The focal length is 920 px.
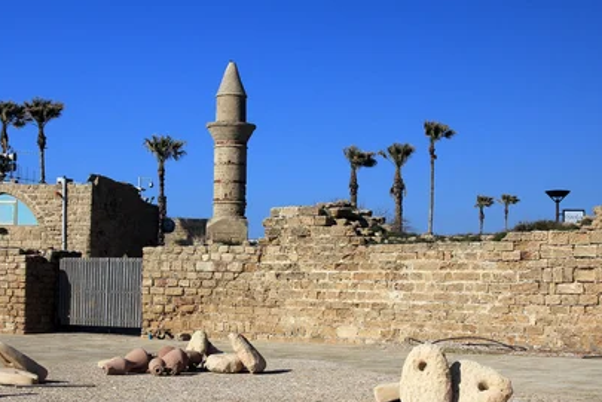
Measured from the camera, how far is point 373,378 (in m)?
10.6

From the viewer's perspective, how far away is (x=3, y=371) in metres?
10.0

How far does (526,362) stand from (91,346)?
7.81 metres

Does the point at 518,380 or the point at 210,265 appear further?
the point at 210,265

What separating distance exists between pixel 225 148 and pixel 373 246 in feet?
47.9

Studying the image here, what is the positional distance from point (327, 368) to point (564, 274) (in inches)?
174

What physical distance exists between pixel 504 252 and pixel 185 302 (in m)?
6.34

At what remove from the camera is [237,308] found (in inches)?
674

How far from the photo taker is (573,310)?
45.8 feet

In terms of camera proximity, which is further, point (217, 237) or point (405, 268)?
point (217, 237)

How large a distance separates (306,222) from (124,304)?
5.00 meters

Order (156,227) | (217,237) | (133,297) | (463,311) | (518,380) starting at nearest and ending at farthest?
(518,380) < (463,311) < (133,297) < (217,237) < (156,227)

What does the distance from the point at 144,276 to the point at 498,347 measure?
23.9 ft

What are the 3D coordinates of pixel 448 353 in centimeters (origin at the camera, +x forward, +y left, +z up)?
(1385, -220, -229)

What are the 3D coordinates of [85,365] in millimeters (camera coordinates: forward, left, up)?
(12414, 2961, -2257)

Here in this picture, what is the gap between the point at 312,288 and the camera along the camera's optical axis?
53.8 feet

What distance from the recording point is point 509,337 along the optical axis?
14407mm

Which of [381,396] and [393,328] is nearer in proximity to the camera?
[381,396]

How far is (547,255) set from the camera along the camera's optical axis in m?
14.2

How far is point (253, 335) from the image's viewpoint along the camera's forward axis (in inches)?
664

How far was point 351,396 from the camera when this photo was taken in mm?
9162

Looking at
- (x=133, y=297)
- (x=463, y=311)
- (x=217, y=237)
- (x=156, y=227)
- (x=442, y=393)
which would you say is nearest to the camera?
(x=442, y=393)

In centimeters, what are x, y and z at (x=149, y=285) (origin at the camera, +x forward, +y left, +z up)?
(1802, 300, -166)
